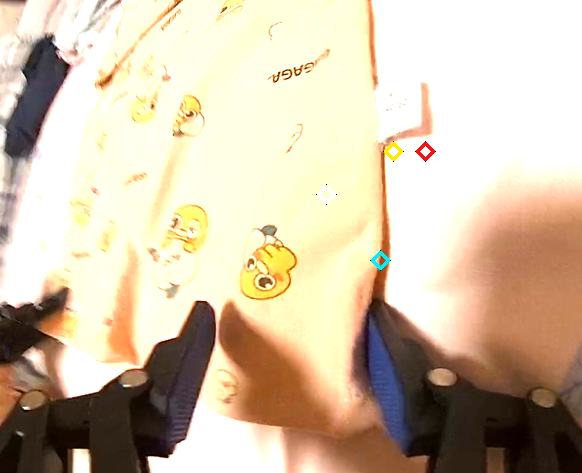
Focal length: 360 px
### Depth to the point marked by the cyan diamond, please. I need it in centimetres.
10.4

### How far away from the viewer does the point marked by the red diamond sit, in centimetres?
10.1

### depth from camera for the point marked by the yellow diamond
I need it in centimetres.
10.8

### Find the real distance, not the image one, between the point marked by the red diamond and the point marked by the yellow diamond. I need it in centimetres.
1.1

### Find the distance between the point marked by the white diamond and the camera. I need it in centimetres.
11.5

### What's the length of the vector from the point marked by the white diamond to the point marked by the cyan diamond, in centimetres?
2.8

